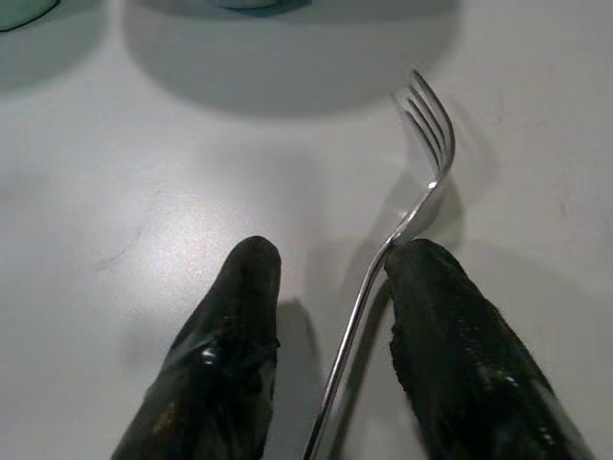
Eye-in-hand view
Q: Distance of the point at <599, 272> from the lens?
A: 115 millimetres
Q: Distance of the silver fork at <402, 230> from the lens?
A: 123 millimetres
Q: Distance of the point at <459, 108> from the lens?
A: 146 millimetres
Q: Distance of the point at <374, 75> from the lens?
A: 155 millimetres
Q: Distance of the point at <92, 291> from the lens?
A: 121 millimetres
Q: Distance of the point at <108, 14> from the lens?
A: 180 millimetres
